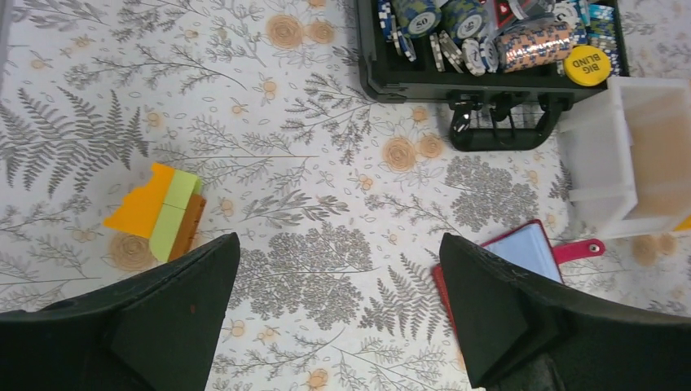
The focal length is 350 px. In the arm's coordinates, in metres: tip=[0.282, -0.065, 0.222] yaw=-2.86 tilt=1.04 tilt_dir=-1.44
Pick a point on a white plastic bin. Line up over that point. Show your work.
White plastic bin: at (625, 129)
Going straight down, the gripper lands at: (292, 248)
Offset right in the image ≈ 0.346 m
Offset up in the image ≈ 0.128 m
Image right, in the arm's axes = (cos(yaw), sin(yaw)) = (cos(-2.86), sin(-2.86)) = (-0.961, -0.278)
Image up, in the arm's axes = (-sin(yaw), cos(yaw)) = (0.278, -0.961)
Move = offset right × image right + offset up × image up = 0.346 × (-0.961, -0.278) + 0.128 × (0.278, -0.961) = (-0.297, -0.219) m
New position = tip + move = (0.282, -0.065) + (-0.297, -0.219) = (-0.015, -0.284) m
Length of the move = √((-0.297)² + (-0.219)²) = 0.369 m
Lined up to begin with (within 0.02 m)? 0.369 ≥ 0.02, so no
